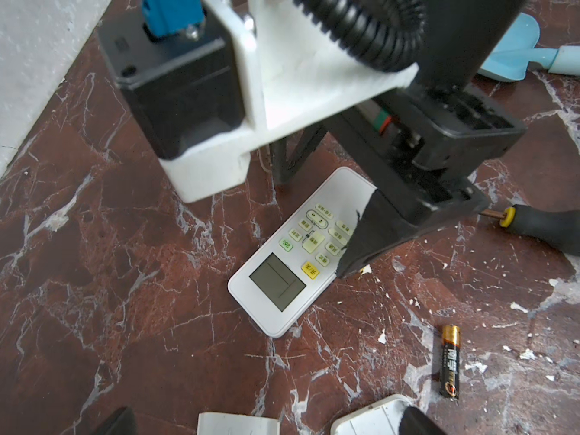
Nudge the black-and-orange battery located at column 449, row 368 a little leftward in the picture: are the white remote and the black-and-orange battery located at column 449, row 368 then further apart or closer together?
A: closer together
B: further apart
A
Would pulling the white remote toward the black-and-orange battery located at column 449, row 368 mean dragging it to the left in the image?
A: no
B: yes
A
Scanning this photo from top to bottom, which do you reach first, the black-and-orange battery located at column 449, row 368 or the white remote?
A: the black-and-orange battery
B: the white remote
B
